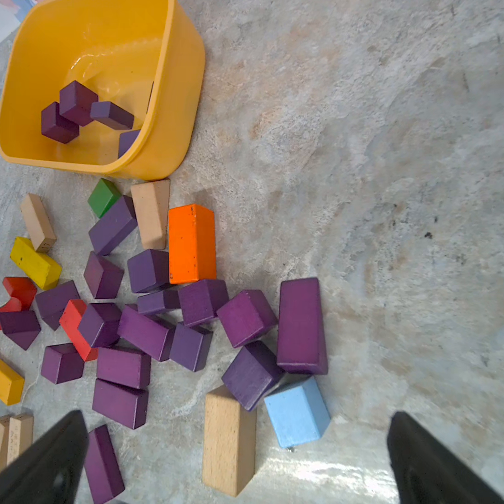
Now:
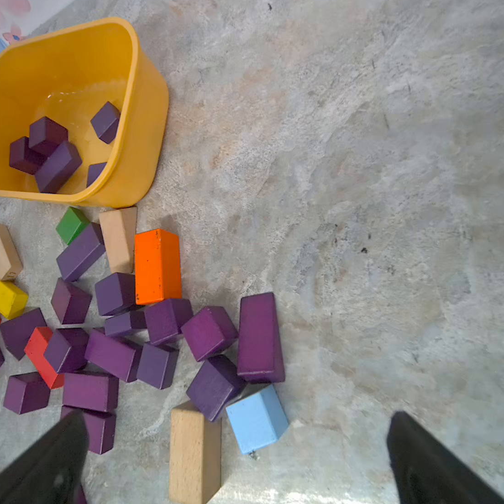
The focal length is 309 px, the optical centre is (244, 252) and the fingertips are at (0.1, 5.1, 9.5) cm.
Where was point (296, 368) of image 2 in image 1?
[340, 361]
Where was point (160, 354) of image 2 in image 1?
[194, 336]
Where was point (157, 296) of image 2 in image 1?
[192, 276]
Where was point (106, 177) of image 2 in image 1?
[138, 147]
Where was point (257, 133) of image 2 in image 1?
[305, 97]
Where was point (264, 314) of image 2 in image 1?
[307, 301]
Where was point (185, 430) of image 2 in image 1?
[219, 416]
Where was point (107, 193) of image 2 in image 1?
[140, 164]
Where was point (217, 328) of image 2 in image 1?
[256, 314]
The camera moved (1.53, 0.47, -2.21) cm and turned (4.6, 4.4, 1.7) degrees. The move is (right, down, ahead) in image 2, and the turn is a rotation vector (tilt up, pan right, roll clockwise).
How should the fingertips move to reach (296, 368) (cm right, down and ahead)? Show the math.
Match in image 1: (340, 361)
Lens distortion: small
Without the rotation = (340, 361) rotated by (-4.6, -4.4, -1.7) degrees = (321, 384)
Disparity in x = 321 - 296 = 25 px
Pixels from centre = 321 - 244 = 77 px
Depth = (focal length * move right - pixels from centre * move ahead) / disparity = (309 * 1.53 - 77 * (-2.21)) / 25 = (472.77 - (-170.17)) / 25 = 642.94 / 25 = 25.7 cm
Right of the camera ≈ 4.3 cm
Down from the camera ≈ 9.0 cm
From the fingertips = (right, down, depth) - fingertips = (4.3, 9.0, 25.7) - (0.1, 5.1, 9.5) = (4.2, 3.9, 16.2) cm
Would closing now pinch that exact spot? no
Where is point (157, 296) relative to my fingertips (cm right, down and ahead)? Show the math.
Match in image 1: (192, 276)
Lens distortion: small
Without the rotation = (192, 276) rotated by (-4.6, -4.4, -1.7) degrees = (168, 304)
Disparity in x = 168 - 157 = 11 px
Pixels from centre = 168 - 244 = -76 px
Depth = (focal length * move right - pixels from centre * move ahead) / disparity = (309 * 1.53 - (-76) * (-2.21)) / 11 = (472.77 - 167.96) / 11 = 304.81 / 11 = 27.7 cm
Right of the camera ≈ -7.8 cm
Down from the camera ≈ 3.6 cm
From the fingertips = (right, down, depth) - fingertips = (-7.8, 3.6, 27.7) - (0.1, 5.1, 9.5) = (-7.9, -1.5, 18.2) cm
Would closing now pinch that exact spot? no
